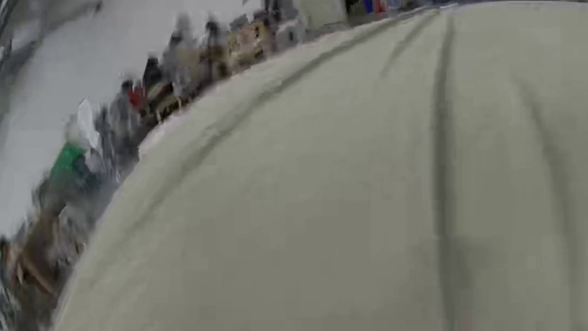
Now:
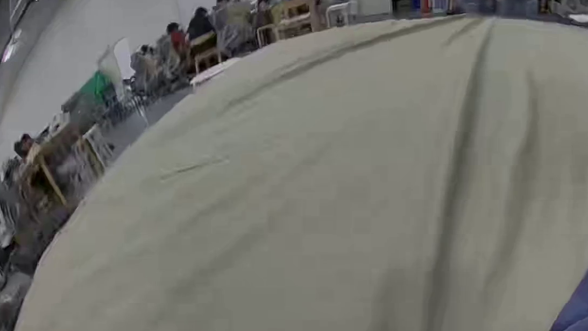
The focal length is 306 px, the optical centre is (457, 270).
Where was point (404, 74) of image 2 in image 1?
[317, 146]
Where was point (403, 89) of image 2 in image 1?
[308, 193]
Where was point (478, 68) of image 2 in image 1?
[431, 104]
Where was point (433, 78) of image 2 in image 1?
[357, 150]
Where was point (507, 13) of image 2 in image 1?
out of view
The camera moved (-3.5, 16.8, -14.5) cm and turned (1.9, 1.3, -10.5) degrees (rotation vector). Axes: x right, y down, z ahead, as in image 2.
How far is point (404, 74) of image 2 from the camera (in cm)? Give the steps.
Same point in image 1: (317, 146)
Lens distortion: too large to triangulate
Estimated depth ≈ 40.2 cm
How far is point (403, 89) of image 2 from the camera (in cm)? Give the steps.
Same point in image 1: (308, 193)
Lens distortion: too large to triangulate
Estimated depth ≈ 35.7 cm
